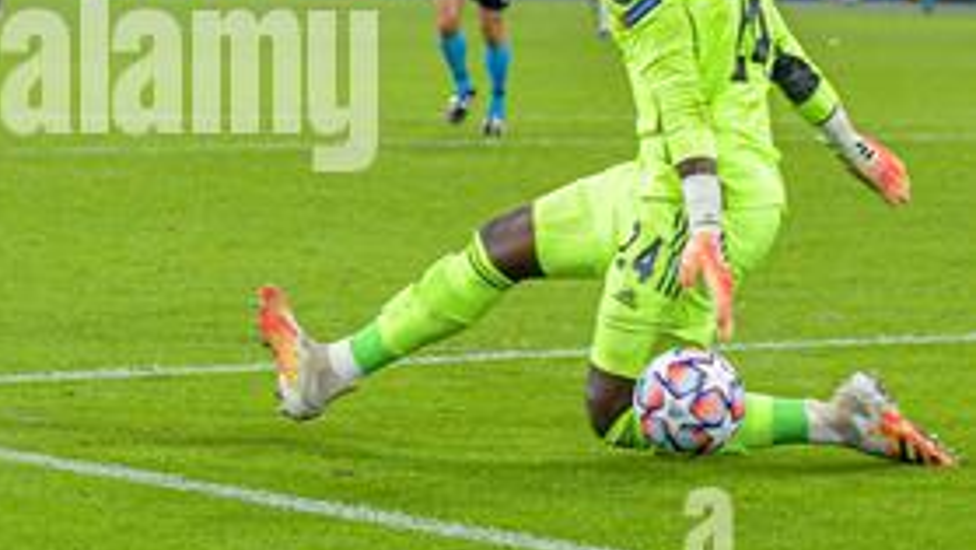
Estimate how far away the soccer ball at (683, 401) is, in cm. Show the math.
Endpoints: (633, 401), (746, 401)
Physical span ~ 30.5 cm
Span in pixels = 746 - 633 = 113 px
Focal length ~ 3250 px
Distance from the camera = focal length * physical span / span in pixels = 3250 * 30.5 / 113 = 877.2 cm
